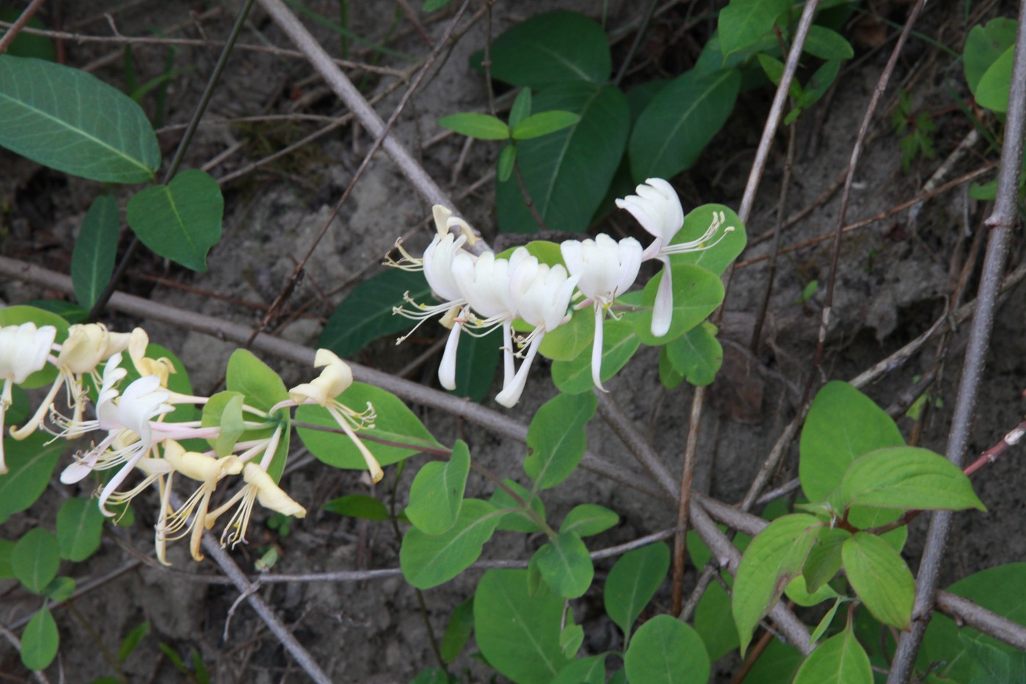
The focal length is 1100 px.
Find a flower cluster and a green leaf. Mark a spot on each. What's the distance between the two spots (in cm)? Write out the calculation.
Flower cluster: at (545, 284), depth ~ 22.3 cm
Green leaf: at (907, 481), depth ~ 22.5 cm
Difference across the image ~ 8.4 cm
Depth difference = 22.5 - 22.3 = 0.2 cm
Straight-line distance = sqrt(difference across the image**2 + depth difference**2) = sqrt(8.4**2 + 0.2**2) = 8.4 cm
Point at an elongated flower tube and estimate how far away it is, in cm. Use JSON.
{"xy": [664, 229], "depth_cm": 23.7}
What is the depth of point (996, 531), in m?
0.343
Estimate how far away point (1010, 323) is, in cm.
34.9
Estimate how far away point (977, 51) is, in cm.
31.8
